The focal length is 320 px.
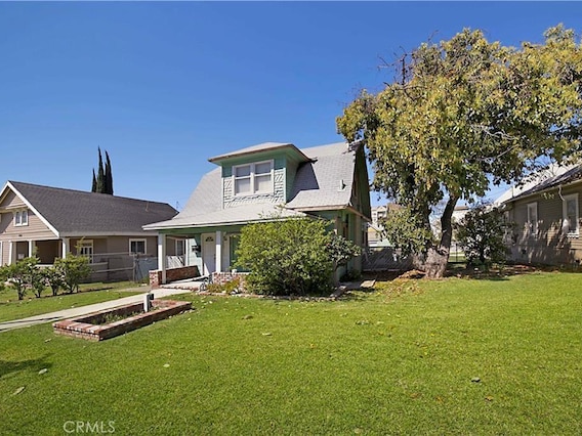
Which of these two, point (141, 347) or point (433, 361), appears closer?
point (433, 361)

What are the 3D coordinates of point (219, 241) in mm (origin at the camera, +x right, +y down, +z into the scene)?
(-3017, 975, 13460)

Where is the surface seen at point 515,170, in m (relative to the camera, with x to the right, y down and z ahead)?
(9.54, -2.02, 13.71)

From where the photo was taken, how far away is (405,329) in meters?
6.10

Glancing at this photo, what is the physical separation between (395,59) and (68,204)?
22799 millimetres

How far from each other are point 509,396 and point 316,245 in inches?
277

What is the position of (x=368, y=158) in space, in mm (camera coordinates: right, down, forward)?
(4151, -3222, 17226)

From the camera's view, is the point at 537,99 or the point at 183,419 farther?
the point at 537,99

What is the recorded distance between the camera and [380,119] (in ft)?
47.3

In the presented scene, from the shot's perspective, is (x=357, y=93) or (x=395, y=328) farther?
(x=357, y=93)

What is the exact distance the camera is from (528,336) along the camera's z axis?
5362 millimetres

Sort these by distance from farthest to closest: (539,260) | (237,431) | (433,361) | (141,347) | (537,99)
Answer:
(539,260) → (537,99) → (141,347) → (433,361) → (237,431)

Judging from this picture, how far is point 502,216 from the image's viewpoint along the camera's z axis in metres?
17.8

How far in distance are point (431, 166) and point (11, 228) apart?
1093 inches

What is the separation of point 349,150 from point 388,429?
14590 mm

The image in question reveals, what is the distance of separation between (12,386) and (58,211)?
20.4 meters

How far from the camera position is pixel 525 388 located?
367cm

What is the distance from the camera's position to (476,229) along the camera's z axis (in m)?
16.8

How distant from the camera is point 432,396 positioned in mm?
3575

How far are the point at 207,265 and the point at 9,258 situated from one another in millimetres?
17635

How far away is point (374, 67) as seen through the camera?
15089 mm

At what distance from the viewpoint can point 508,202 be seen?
2256 centimetres

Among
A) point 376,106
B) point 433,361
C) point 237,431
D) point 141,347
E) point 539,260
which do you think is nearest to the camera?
point 237,431
